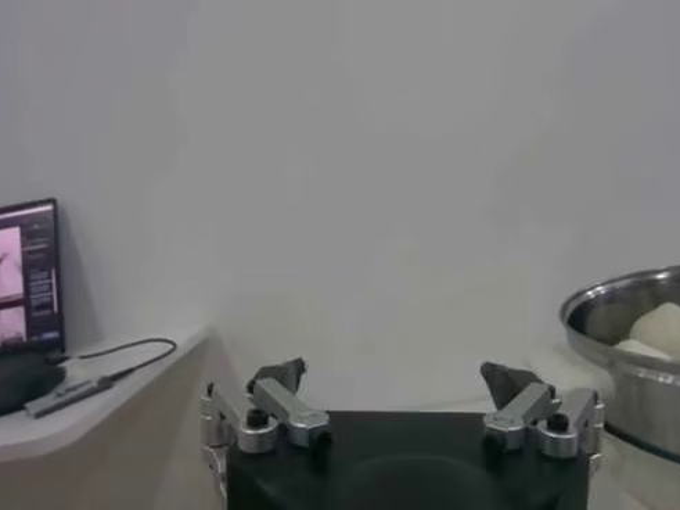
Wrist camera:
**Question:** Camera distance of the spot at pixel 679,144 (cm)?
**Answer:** 64.3 cm

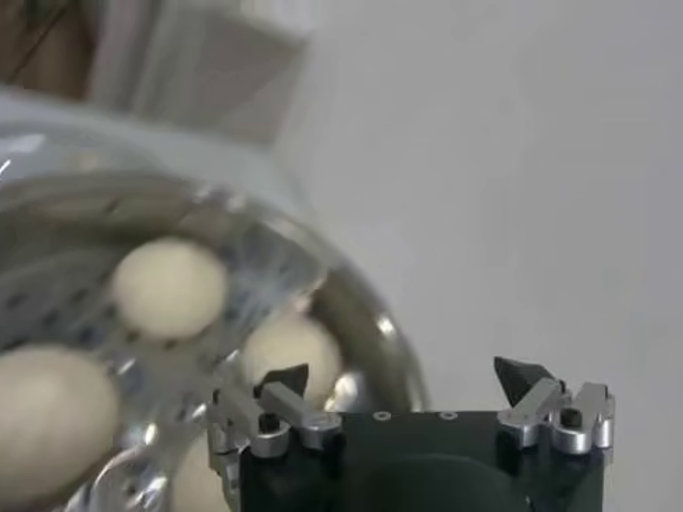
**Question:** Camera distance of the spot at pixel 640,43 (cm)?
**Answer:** 41.3 cm

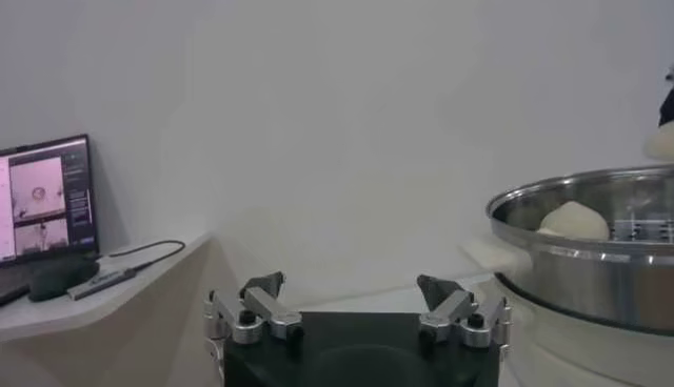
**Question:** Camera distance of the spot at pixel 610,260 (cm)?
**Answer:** 27.0 cm

